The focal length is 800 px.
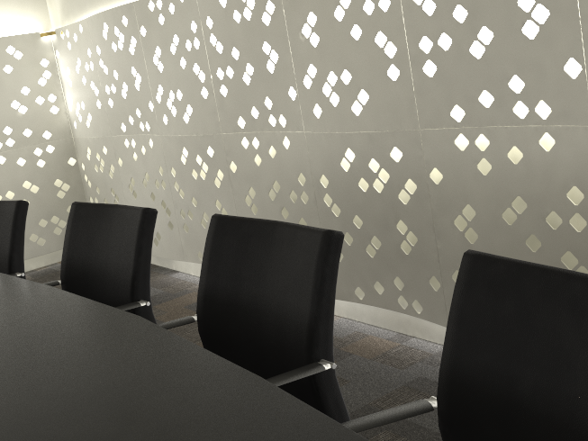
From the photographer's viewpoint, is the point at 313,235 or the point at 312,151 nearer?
the point at 313,235

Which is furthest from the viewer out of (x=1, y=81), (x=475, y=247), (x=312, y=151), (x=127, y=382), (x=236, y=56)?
(x=1, y=81)

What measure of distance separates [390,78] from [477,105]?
334mm

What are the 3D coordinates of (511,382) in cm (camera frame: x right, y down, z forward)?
(28, 21, 104)

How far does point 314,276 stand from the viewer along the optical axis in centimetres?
140

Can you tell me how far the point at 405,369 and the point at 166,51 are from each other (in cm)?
188

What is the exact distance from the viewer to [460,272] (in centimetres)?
113

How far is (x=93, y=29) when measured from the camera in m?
4.19

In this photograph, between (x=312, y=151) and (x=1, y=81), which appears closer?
(x=312, y=151)

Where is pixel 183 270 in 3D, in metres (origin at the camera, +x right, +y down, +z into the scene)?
(-0.59, 0.26, 4.25)

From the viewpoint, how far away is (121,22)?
3886 millimetres

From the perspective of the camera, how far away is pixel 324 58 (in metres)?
2.72

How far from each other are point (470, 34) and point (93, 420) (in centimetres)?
159

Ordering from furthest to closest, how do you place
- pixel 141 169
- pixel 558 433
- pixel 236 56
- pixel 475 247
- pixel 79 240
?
pixel 141 169
pixel 236 56
pixel 475 247
pixel 79 240
pixel 558 433

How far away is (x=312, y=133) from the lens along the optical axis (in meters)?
2.89

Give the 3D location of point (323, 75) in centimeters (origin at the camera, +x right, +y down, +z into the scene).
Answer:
(10, -50, 275)

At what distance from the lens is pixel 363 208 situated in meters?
2.77

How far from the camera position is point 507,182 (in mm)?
2253

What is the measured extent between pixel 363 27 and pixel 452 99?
41cm

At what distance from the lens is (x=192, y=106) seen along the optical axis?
354 cm

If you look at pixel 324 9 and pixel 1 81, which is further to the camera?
pixel 1 81

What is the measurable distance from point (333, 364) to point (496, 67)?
1150 mm

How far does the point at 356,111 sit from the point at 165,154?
1408mm
